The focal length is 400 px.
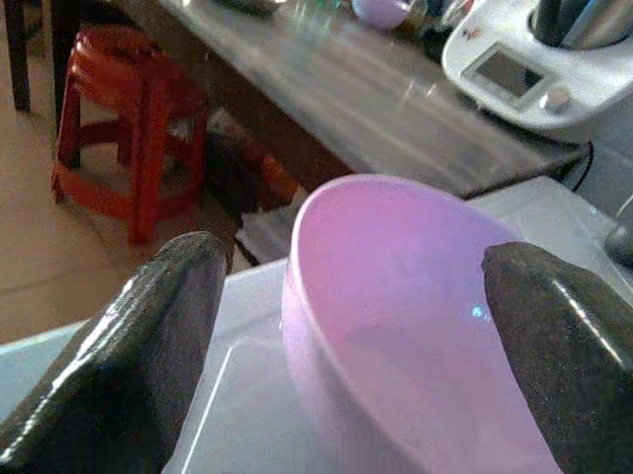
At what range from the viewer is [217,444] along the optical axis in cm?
12.6

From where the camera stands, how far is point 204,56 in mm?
499

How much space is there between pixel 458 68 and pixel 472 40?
61mm

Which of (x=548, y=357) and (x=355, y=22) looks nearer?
(x=548, y=357)

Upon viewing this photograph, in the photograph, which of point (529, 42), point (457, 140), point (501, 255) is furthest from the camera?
point (529, 42)

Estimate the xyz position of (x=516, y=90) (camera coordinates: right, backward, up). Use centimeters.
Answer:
(31.2, -60.7, 21.9)

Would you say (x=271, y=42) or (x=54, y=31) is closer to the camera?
(x=271, y=42)

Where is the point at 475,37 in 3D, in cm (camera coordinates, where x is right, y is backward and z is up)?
(27.4, -67.0, 33.2)

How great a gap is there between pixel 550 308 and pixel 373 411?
44 millimetres

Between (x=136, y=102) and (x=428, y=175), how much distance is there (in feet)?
2.518

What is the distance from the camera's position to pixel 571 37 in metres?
0.598

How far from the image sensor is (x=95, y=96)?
88.8cm

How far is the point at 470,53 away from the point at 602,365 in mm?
713

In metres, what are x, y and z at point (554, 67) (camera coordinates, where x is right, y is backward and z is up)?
(0.368, -0.602, 0.252)

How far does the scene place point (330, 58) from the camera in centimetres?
54.9

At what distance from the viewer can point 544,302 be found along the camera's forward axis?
7.4cm

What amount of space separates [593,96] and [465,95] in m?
0.199

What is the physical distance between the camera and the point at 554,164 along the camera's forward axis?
0.586 meters

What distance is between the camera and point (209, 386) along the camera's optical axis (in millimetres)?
140

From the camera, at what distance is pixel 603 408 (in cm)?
6.0

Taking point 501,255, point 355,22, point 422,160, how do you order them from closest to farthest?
1. point 501,255
2. point 422,160
3. point 355,22

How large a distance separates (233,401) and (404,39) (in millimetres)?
992
